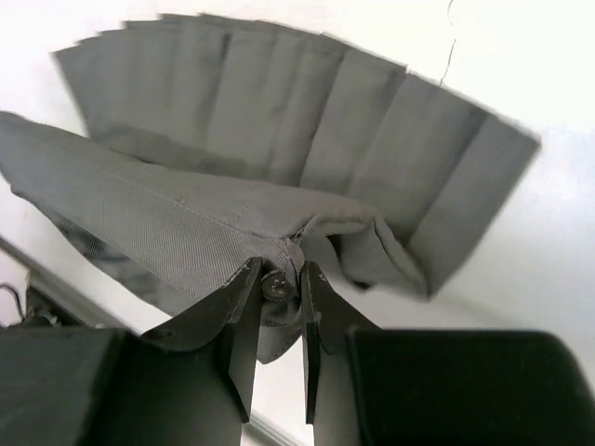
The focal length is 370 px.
Along the camera's viewing axis, the pleats located at (307, 121) is 29.9cm out.
Along the camera's viewing axis, the small button located at (276, 284) is 13.6cm out.
Along the camera's viewing axis, point (548, 421) is 3.0cm out.
Along the camera's viewing axis, point (212, 167) is 35.1cm out.
Along the camera's viewing axis, point (298, 175) is 30.6cm out.
Along the camera's viewing axis, point (218, 253) is 16.8cm out.
From the viewpoint of this photo, point (456, 316) is 28.0cm away.
